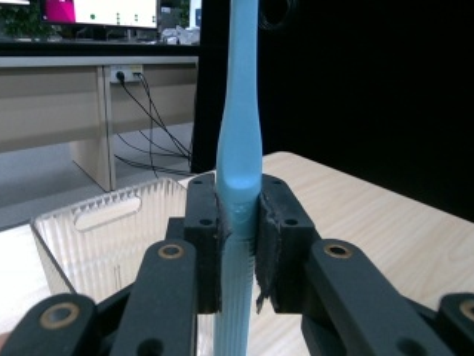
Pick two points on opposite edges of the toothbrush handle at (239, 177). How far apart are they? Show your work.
Actual size ≈ 1.3 cm
Endpoints: (215, 177), (261, 178)
Size in the image = sqrt((261 - 215)^2 + (178 - 177)^2) = 46 px
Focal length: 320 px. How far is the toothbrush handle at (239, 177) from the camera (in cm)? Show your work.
Depth = focal length * actual size / size in the image = 320 * 1.3 / 46 = 9.0 cm
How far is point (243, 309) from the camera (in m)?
0.094
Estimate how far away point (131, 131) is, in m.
1.693
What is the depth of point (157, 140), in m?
1.900
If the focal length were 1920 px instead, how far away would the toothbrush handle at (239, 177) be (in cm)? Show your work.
Depth = focal length * actual size / size in the image = 1920 * 1.3 / 46 = 54.3 cm
